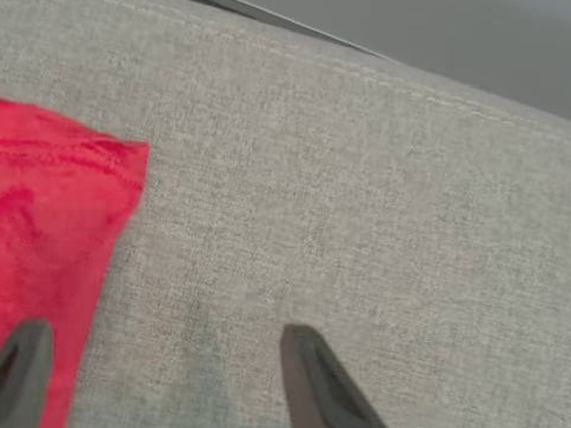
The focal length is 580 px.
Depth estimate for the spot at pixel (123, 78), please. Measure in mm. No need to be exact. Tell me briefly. Maybe 210 millimeters.
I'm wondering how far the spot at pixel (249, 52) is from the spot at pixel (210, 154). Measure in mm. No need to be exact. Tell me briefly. Around 43 millimeters.
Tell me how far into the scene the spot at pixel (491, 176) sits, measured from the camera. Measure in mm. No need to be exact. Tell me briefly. Close to 251 millimeters.
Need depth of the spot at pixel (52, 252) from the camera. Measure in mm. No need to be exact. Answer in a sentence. The camera is 183 millimeters from the spot at pixel (52, 252).
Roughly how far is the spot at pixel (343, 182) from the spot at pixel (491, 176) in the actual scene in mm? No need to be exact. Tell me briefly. Close to 61 millimeters.
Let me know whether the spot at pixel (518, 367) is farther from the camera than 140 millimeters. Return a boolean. true
